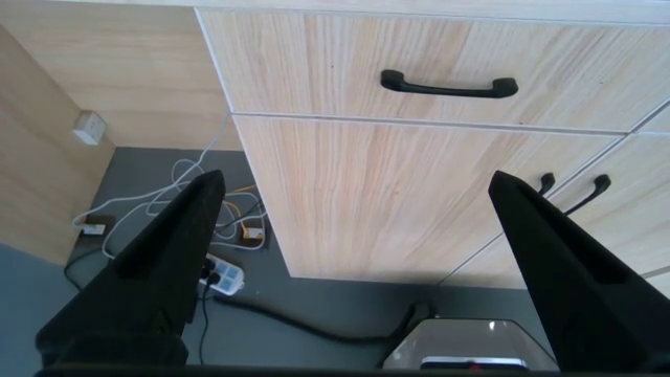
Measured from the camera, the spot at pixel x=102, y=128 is 108.9 cm away.
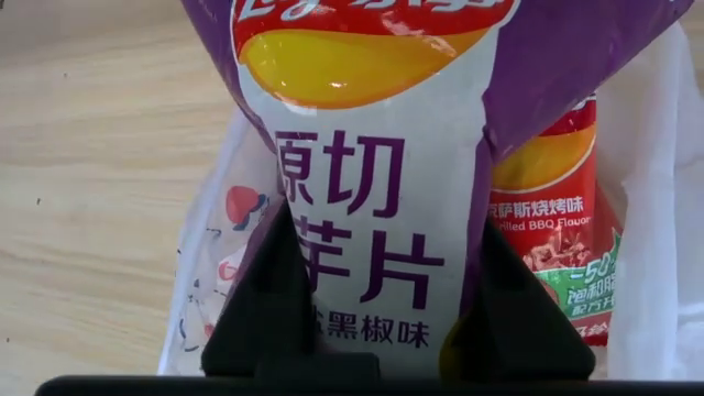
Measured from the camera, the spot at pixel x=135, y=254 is 32.5 cm away.
